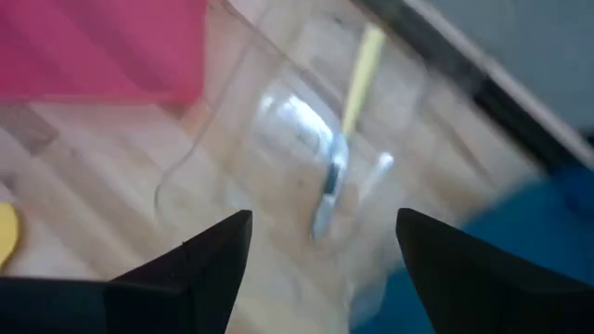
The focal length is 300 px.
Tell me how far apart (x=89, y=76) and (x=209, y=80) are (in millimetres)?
130

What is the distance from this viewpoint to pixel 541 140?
0.981ft

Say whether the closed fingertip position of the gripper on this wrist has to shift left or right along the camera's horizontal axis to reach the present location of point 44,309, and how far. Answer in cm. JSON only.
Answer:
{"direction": "left", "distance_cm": 4.0}

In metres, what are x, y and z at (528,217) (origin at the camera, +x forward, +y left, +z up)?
(0.300, -0.234, -0.049)

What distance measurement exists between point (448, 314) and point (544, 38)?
0.359 m

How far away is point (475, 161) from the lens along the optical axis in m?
0.304

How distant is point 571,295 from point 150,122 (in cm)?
33.9

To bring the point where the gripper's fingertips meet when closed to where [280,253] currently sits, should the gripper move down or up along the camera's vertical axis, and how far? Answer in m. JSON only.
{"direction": "down", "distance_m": 0.069}

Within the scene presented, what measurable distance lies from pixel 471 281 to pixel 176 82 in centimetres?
32.0

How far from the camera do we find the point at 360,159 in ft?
1.008

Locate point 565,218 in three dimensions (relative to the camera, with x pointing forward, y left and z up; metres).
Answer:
(0.296, -0.267, -0.049)

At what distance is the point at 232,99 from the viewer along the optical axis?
1.026 feet

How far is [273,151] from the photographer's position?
31.1 cm

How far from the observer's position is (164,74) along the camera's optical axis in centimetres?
31.5

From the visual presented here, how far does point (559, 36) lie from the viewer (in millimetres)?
306

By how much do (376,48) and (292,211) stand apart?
187 millimetres

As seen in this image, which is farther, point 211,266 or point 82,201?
point 82,201

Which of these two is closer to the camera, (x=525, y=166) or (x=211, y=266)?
(x=211, y=266)

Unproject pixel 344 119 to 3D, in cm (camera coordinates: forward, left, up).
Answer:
(30.6, -4.9, 5.0)

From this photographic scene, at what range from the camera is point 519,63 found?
11.98 inches

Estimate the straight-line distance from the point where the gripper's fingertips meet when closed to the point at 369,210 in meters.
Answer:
0.209

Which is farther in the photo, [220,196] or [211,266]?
[220,196]

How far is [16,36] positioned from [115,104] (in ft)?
0.430

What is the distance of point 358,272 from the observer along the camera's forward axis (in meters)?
0.306

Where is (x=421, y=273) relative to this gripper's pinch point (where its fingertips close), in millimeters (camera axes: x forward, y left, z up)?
(-20, -27, -13)
